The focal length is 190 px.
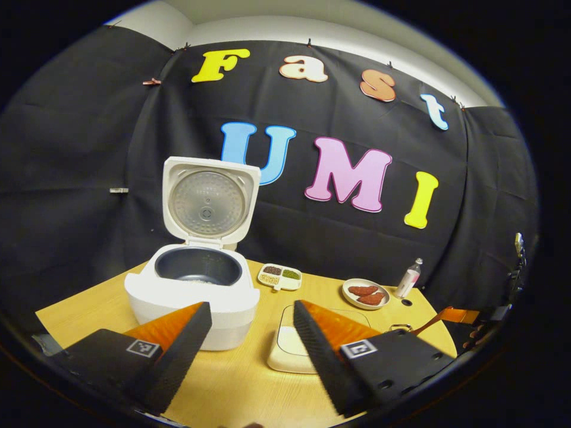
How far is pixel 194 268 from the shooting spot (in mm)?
461

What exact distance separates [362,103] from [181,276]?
1062 mm

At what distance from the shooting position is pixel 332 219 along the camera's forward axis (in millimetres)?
780

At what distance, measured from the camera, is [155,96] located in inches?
25.35

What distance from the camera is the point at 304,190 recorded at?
778mm

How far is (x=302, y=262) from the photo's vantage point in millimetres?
808

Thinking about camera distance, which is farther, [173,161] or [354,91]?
[354,91]

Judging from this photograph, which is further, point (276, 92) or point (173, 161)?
point (276, 92)

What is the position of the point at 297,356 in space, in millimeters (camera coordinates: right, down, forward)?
(42, 311, 270)

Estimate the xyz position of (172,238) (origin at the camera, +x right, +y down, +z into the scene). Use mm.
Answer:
(-551, 135, 807)

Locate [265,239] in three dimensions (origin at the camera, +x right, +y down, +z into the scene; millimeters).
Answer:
(-84, 126, 804)

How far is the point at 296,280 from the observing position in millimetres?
648

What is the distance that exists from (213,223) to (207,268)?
143 mm

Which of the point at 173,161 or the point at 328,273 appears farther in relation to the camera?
the point at 328,273

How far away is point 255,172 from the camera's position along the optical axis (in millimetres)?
440

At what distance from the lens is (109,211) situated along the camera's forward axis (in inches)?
24.38

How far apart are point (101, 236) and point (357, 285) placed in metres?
1.18

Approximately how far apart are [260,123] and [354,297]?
863mm

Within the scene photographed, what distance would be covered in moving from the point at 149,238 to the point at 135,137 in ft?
2.00

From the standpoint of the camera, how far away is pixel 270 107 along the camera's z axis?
72.7 cm

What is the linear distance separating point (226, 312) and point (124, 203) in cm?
89.3

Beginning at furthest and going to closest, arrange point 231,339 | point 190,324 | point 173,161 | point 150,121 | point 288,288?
point 150,121 > point 288,288 > point 173,161 > point 231,339 > point 190,324

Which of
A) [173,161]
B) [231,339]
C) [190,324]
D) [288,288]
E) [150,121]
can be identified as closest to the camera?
[190,324]
